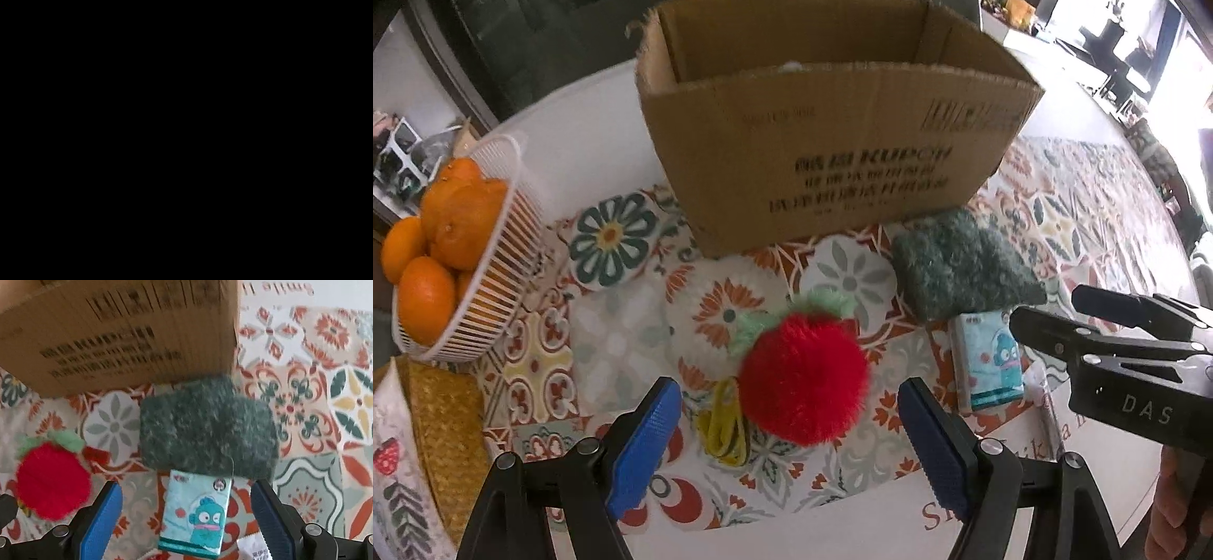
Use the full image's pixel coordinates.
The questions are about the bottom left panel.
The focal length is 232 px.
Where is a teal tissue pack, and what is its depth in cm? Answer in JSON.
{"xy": [197, 514], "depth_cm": 17.7}
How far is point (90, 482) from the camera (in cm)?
20.7
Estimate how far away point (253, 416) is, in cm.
19.7
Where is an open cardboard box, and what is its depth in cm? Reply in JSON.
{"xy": [122, 315], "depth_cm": 13.4}
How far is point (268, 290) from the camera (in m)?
0.269
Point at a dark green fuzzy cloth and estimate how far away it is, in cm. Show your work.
Pixel: (208, 431)
Endpoints: (139, 419), (278, 431)
Span in the image = √((278 − 139)² + (431 − 419)²) = 140 px
Actual span ≈ 12.5 cm
Depth = focal length × actual span ÷ span in the image = 232 × 12.5 ÷ 140 = 20.7 cm
